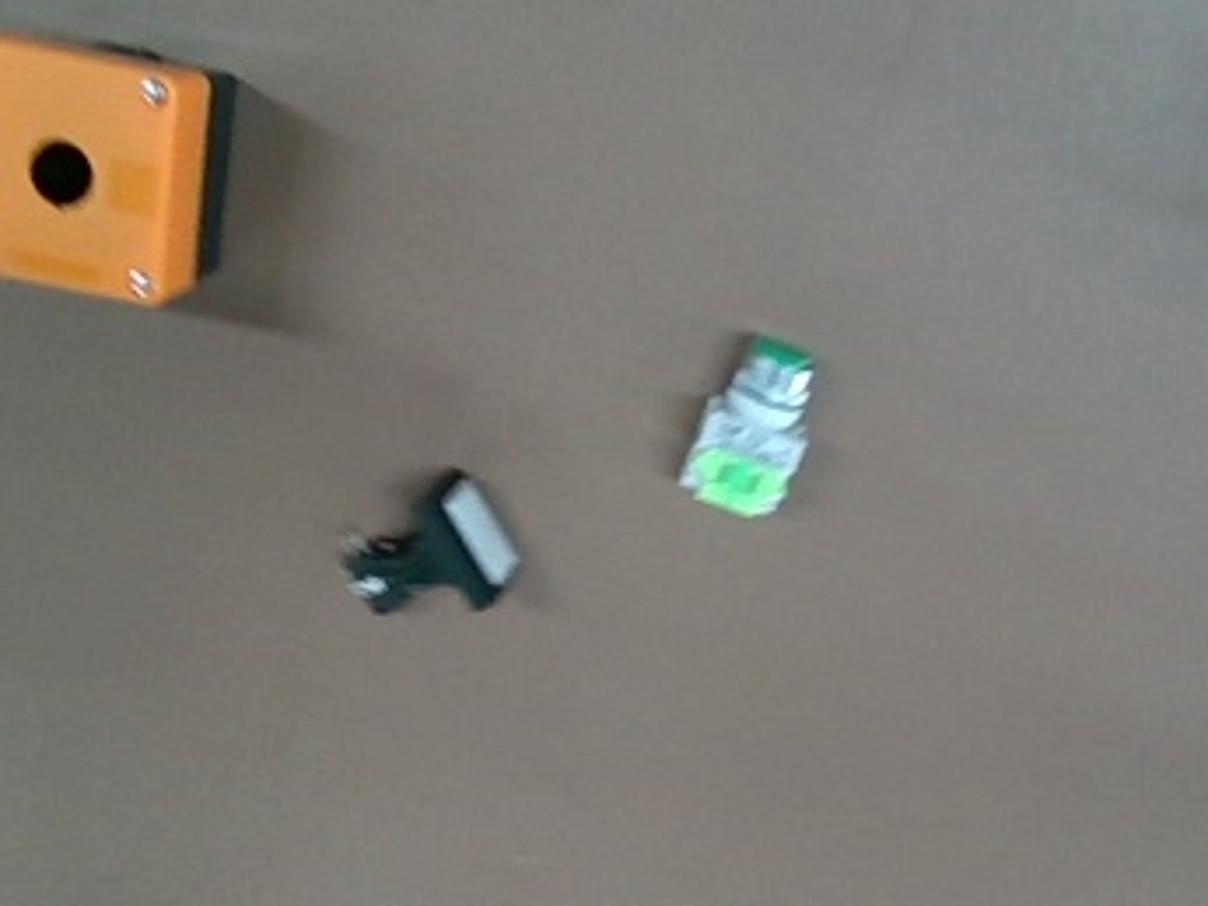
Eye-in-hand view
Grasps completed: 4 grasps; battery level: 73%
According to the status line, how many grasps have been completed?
4 grasps

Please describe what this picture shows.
A plain brownish-grey surface holds an orange and black box with a round hole, partly out of view at the upper left, a small black clip-like object with a pale grey strip, and a small white and green object.

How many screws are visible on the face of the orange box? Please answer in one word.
Two

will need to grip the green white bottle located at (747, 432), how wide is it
4.1 cm

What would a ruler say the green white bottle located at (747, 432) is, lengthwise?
6.8 cm

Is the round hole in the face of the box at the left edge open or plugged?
Open

